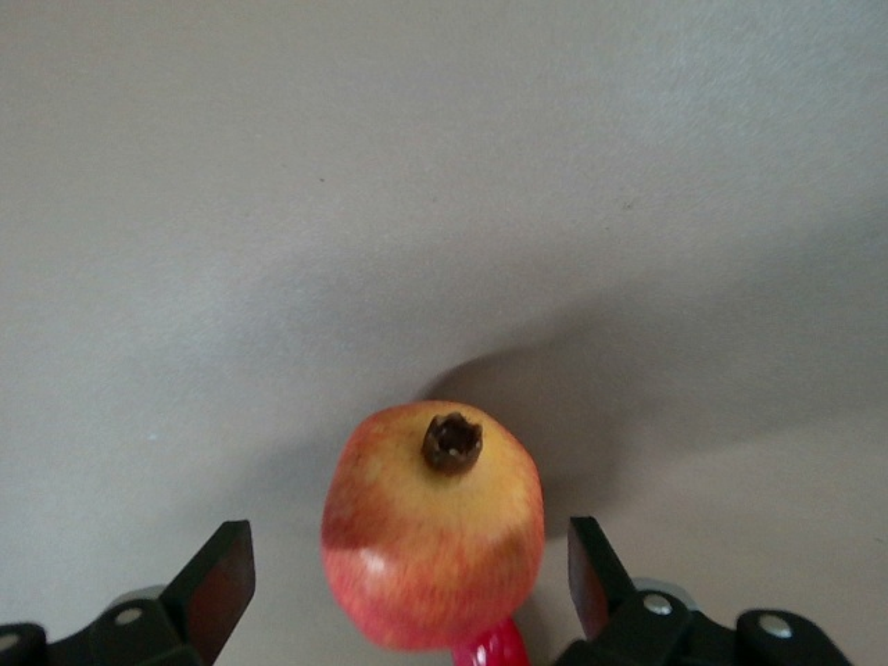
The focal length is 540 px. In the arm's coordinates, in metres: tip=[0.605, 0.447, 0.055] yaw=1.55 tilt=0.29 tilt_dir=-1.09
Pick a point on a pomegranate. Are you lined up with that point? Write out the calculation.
Pomegranate: at (432, 525)
Going straight down, the gripper lands at: (412, 530)
Offset right in the image ≈ 0.009 m
Offset up in the image ≈ 0.009 m
Image right, in the arm's axes = (cos(yaw), sin(yaw)) = (cos(1.55), sin(1.55)) = (0.021, 1.000)
Image up, in the arm's axes = (-sin(yaw), cos(yaw)) = (-1.000, 0.021)
Move = offset right * image right + offset up * image up = 0.009 * (0.021, 1.000) + 0.009 * (-1.000, 0.021) = (-0.009, 0.009) m
Target = tip + move = (0.605, 0.447) + (-0.009, 0.009) = (0.596, 0.456) m
Length of the move = sqrt((-0.009)^2 + 0.009^2) = 0.013 m
Lined up (within 0.02 m)? 0.013 < 0.02, so yes
